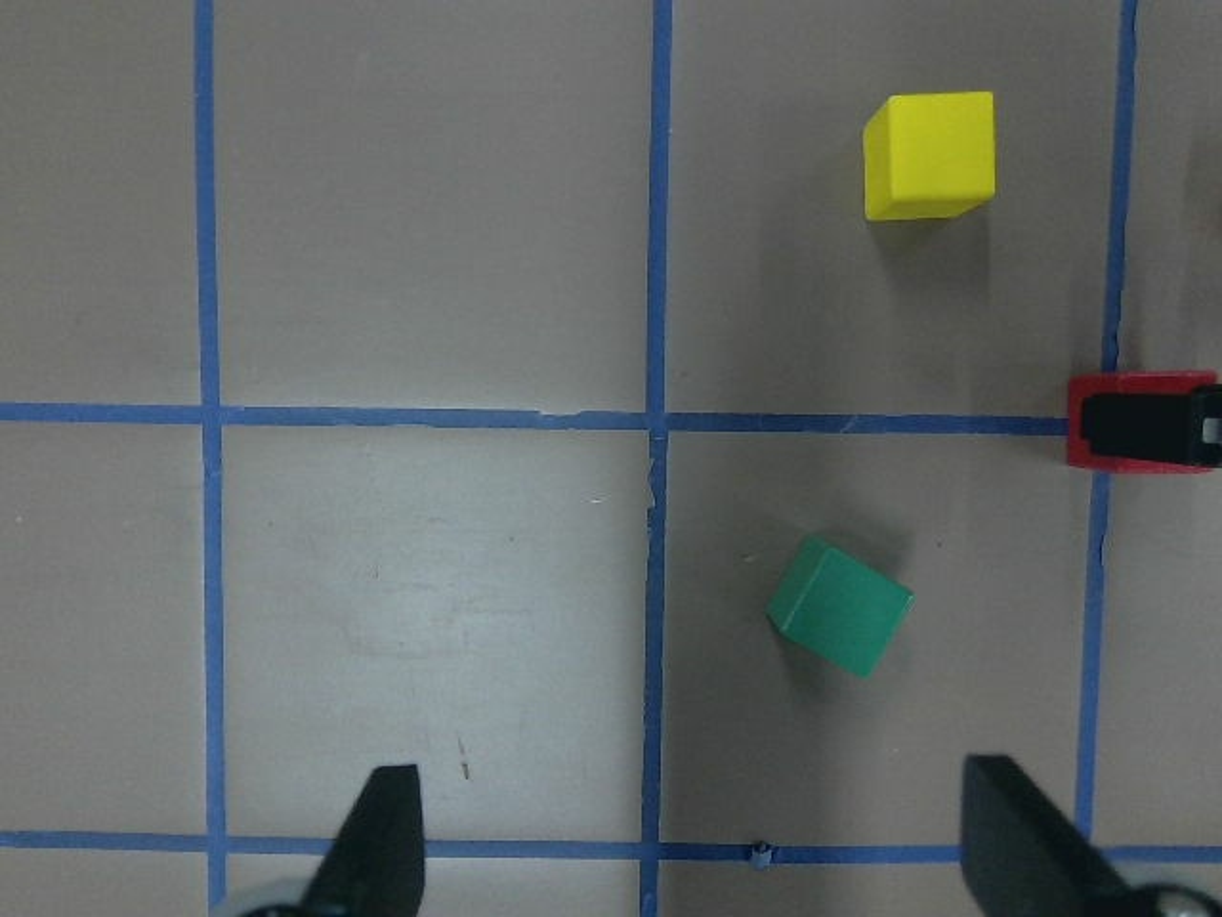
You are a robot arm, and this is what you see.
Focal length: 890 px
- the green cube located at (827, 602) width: 2.3 inches.
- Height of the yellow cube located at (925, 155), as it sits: 1.9 inches.
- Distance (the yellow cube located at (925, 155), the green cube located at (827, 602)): 8.5 inches.
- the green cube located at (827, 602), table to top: 2.0 inches.
